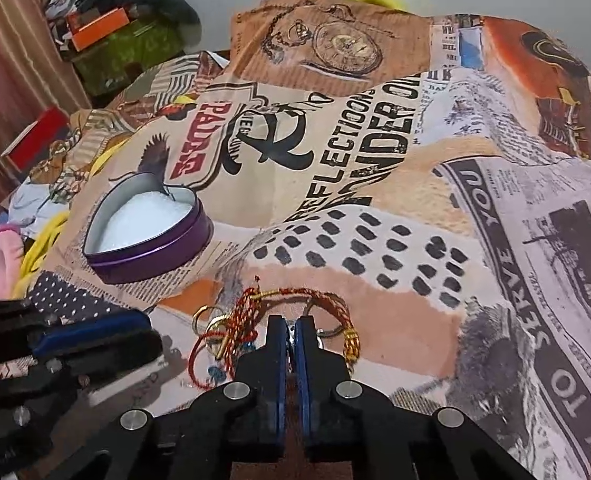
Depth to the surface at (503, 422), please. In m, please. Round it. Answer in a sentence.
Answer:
The distance from the camera to the surface at (503, 422) is 0.10 m.
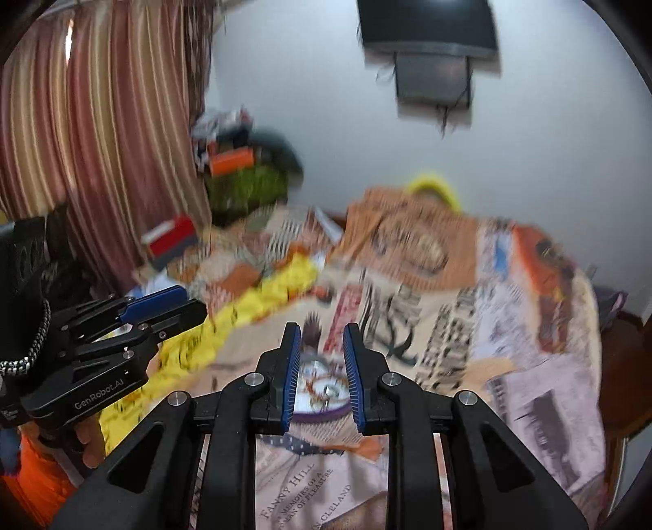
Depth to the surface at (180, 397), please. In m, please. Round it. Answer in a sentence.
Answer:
The distance from the camera to the surface at (180, 397) is 0.07 m.
